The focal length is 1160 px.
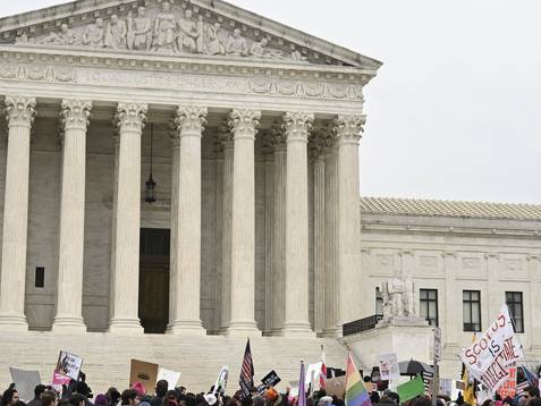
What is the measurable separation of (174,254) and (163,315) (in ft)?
21.0

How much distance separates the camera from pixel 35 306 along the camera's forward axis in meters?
50.8

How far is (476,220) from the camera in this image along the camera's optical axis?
63455 millimetres

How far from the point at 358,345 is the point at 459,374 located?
12.8 meters

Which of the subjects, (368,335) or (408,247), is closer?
(368,335)

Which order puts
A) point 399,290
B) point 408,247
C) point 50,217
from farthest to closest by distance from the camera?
point 408,247 > point 50,217 > point 399,290

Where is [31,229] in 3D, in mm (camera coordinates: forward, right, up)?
(51505, -10772, -1199)

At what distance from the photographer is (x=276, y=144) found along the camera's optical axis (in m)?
52.1

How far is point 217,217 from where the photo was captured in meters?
53.4

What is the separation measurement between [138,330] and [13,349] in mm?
5222

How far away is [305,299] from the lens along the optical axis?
158ft

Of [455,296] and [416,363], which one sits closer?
[416,363]

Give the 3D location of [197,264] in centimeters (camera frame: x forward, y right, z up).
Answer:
(4688, -295, -251)

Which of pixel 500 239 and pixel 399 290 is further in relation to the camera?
pixel 500 239

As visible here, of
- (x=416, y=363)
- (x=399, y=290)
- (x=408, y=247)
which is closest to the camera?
(x=416, y=363)

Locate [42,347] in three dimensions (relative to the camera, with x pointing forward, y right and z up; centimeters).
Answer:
(4345, -865, -549)

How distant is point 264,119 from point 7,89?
36.2 ft

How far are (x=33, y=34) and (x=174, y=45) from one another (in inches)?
232

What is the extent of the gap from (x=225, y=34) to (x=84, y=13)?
604cm

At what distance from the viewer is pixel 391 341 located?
142 ft

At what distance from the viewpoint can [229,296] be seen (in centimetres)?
4882

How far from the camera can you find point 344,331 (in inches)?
1889

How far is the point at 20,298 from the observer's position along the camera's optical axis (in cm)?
4546
